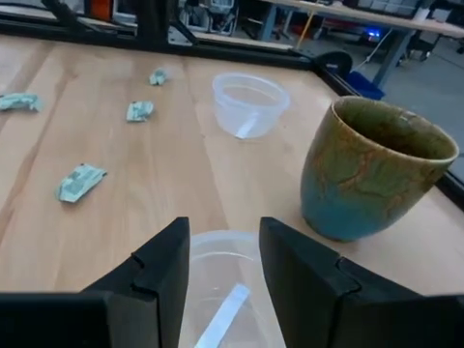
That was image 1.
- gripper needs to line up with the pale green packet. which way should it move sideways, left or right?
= left
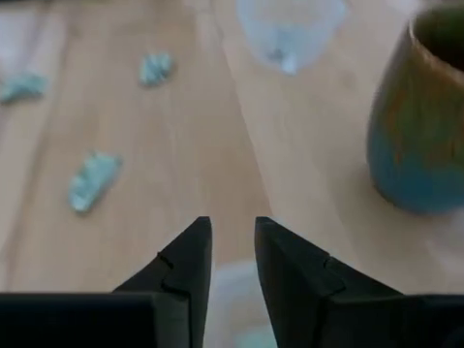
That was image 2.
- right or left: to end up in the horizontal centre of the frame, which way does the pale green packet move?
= right
